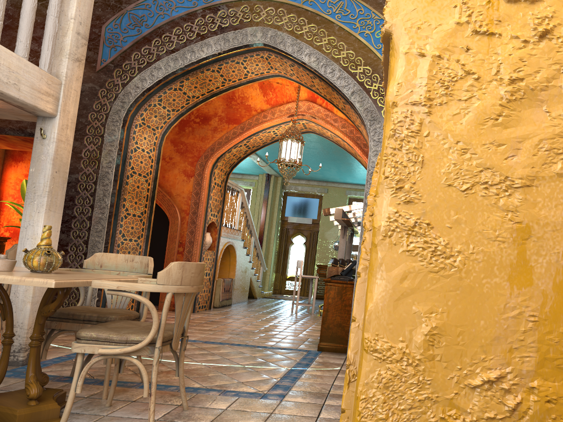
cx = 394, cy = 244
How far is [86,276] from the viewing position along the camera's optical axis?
339 cm

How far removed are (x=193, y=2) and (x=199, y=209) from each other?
14.0ft

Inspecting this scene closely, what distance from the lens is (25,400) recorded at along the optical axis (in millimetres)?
3211

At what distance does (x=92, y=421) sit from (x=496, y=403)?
134 inches

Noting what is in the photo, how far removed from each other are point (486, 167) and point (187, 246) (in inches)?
395

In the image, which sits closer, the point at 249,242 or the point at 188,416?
the point at 188,416

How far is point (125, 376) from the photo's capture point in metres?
4.53

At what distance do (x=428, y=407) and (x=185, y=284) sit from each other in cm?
276

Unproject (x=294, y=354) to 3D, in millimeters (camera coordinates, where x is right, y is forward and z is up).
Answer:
(-1329, 6382, -1494)

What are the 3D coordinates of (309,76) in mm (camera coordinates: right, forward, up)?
(-1375, 7314, 2624)

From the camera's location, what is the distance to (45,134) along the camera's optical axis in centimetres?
466

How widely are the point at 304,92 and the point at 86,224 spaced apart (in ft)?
16.2

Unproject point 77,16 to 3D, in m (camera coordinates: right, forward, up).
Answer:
(-3.28, 4.80, 2.33)

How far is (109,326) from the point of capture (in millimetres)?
3335

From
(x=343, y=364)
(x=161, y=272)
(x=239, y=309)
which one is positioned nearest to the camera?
(x=161, y=272)

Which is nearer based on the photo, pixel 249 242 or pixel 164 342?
pixel 164 342

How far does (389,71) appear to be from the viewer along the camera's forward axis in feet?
3.34

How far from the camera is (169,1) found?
694cm

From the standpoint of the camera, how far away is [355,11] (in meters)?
6.97

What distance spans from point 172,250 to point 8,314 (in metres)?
6.98

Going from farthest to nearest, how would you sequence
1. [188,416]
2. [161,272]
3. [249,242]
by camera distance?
1. [249,242]
2. [188,416]
3. [161,272]

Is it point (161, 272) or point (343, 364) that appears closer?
point (161, 272)

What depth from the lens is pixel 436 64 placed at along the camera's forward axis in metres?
0.99
